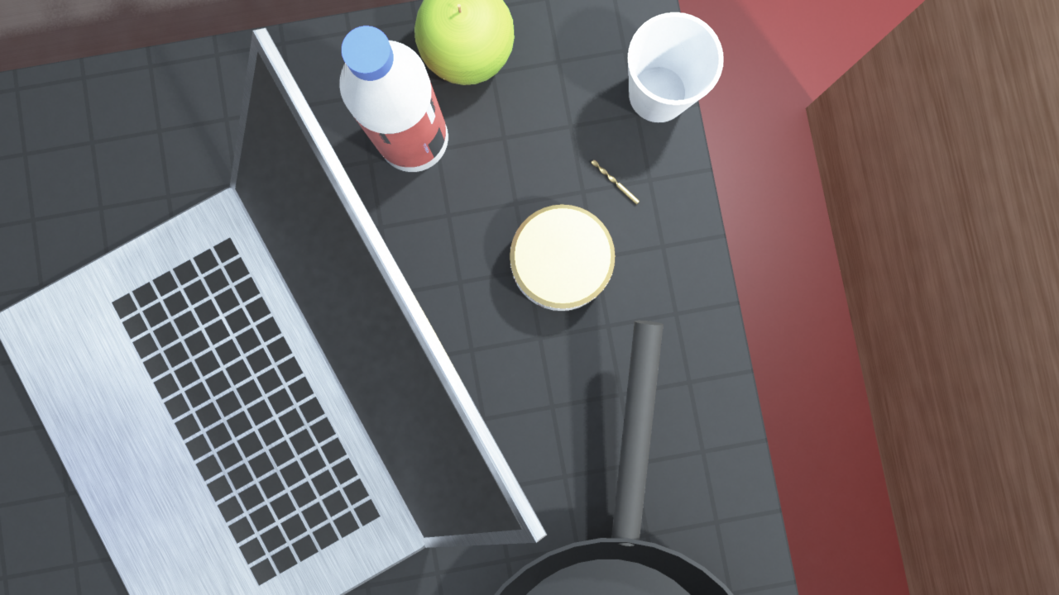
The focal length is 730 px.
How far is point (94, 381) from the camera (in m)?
0.601
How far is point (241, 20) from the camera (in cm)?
103.1
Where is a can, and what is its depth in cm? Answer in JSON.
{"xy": [562, 257], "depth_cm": 58.6}
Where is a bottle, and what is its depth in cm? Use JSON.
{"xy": [392, 99], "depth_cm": 48.4}
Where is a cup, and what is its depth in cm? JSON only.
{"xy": [672, 65], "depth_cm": 62.4}
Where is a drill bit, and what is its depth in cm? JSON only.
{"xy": [618, 185], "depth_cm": 62.2}
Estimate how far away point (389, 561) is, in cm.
58.9
